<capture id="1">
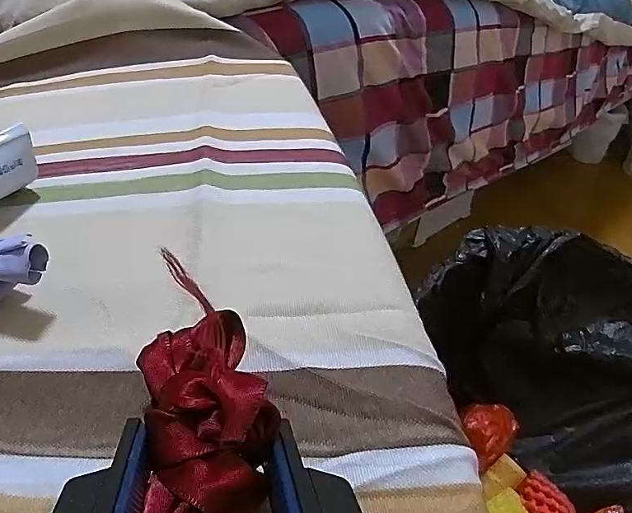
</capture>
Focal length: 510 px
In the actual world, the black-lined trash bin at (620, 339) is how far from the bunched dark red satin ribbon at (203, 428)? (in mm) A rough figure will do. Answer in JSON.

{"value_mm": 318}

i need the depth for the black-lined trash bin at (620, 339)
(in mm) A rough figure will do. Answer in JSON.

{"value_mm": 310}

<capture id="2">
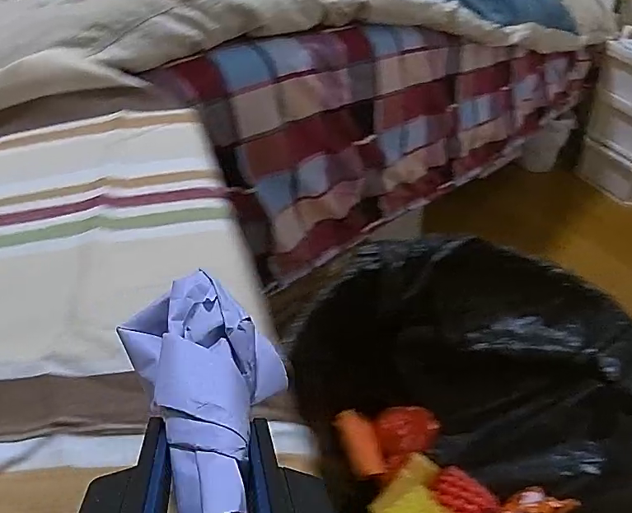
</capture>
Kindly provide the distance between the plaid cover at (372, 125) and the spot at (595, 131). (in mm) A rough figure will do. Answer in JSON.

{"value_mm": 1239}

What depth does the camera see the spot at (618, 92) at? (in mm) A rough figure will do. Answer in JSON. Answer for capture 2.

{"value_mm": 1438}

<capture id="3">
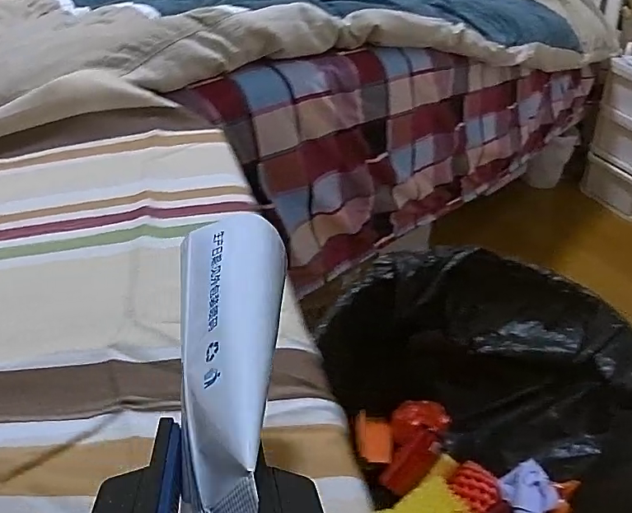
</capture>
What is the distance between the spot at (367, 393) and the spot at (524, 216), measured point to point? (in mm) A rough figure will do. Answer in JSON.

{"value_mm": 1355}

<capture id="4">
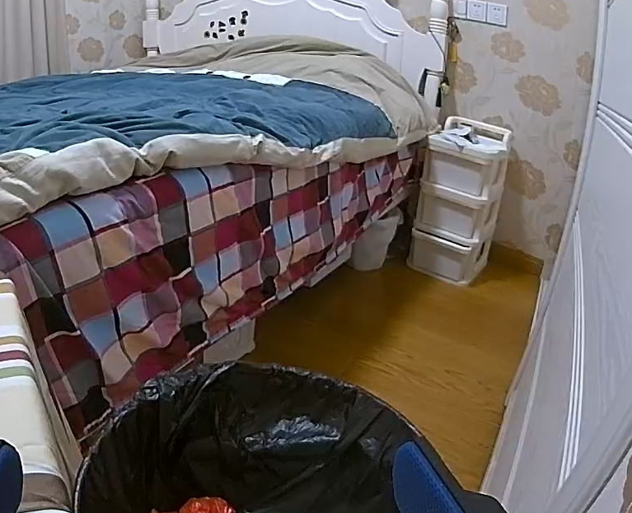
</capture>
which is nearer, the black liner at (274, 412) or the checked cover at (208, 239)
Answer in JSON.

{"value": "black liner"}

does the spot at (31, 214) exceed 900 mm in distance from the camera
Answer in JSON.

{"value": false}

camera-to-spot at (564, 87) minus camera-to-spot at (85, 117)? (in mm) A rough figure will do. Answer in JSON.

{"value_mm": 955}

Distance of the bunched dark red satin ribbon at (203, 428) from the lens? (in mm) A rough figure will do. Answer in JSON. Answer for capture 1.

{"value_mm": 103}

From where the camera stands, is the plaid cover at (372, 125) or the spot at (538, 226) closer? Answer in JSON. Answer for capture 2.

{"value": "plaid cover at (372, 125)"}

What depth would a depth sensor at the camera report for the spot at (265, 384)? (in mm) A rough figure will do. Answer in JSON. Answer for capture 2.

{"value_mm": 118}

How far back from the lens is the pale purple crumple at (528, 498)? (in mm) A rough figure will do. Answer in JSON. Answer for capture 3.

{"value_mm": 278}

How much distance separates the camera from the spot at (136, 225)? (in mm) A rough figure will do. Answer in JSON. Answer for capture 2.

{"value_mm": 243}

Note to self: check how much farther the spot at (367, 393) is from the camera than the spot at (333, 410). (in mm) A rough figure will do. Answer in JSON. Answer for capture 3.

{"value_mm": 193}

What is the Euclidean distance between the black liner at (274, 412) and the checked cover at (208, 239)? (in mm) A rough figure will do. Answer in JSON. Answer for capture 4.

{"value_mm": 514}

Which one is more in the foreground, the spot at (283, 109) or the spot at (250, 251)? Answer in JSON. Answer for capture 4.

{"value": "spot at (250, 251)"}

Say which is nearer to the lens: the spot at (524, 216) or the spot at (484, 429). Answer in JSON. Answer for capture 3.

{"value": "spot at (484, 429)"}

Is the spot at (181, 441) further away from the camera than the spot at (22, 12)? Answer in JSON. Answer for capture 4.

{"value": false}

